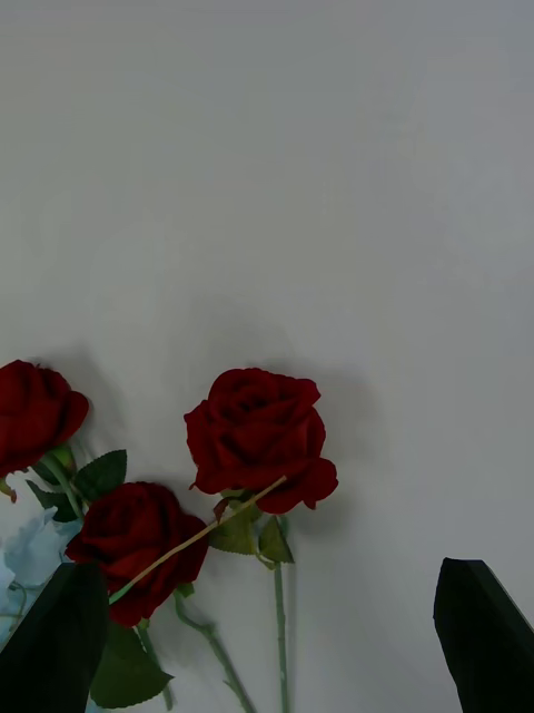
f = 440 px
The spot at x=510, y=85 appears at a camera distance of 0.21 m.
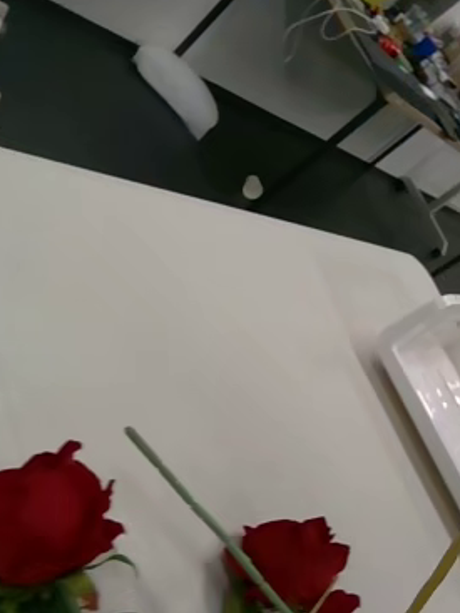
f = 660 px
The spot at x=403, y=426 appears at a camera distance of 0.77 m.
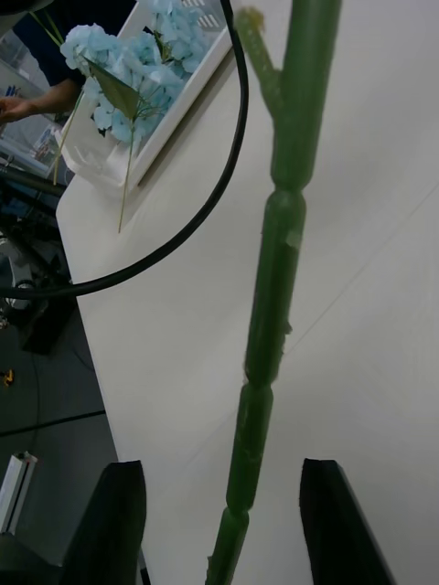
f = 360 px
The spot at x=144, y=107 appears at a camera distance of 0.62 m.
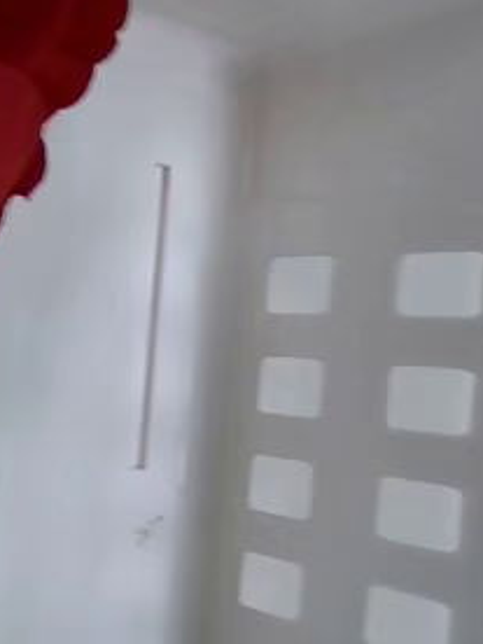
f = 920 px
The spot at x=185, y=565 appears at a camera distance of 0.23 m.
